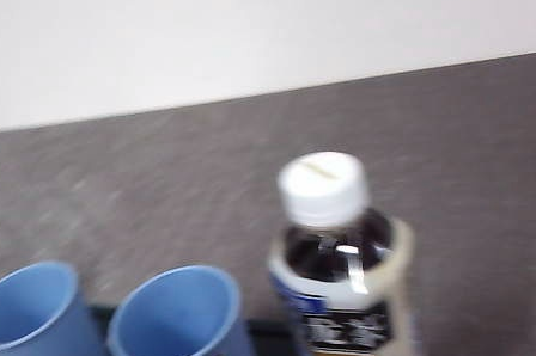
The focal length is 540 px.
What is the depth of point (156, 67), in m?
0.807
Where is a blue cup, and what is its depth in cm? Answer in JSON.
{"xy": [26, 301], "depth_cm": 43.0}
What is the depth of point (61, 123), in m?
0.952
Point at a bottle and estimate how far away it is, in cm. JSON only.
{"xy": [340, 263], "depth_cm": 21.7}
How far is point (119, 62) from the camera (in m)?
0.824
